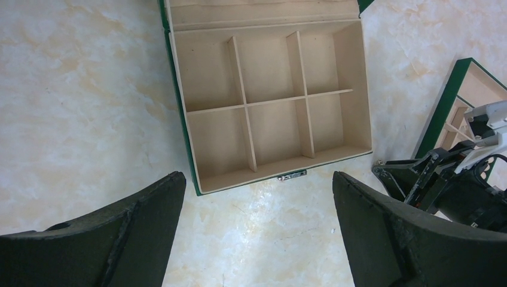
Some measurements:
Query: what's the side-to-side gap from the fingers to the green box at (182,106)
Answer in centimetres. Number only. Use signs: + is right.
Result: -7.6
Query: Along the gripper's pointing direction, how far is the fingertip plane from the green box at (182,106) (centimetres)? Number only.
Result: 11.3
